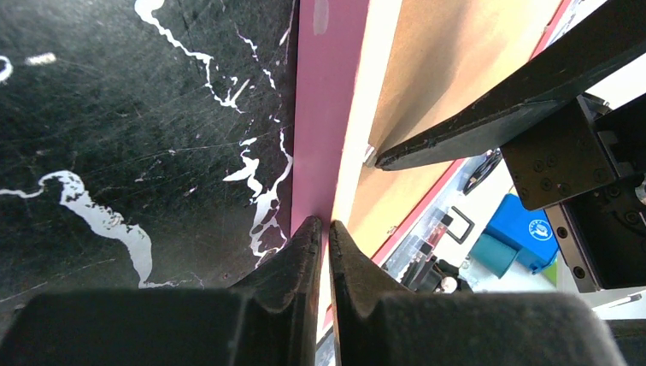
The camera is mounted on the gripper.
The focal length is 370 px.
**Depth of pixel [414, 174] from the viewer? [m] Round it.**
0.27 metres

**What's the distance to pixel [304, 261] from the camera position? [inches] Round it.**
4 inches

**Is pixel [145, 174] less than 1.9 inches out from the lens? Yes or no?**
no

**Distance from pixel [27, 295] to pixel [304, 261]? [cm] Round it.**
6 centimetres

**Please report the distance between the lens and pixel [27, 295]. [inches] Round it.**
3 inches

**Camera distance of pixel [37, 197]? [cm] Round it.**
7 centimetres

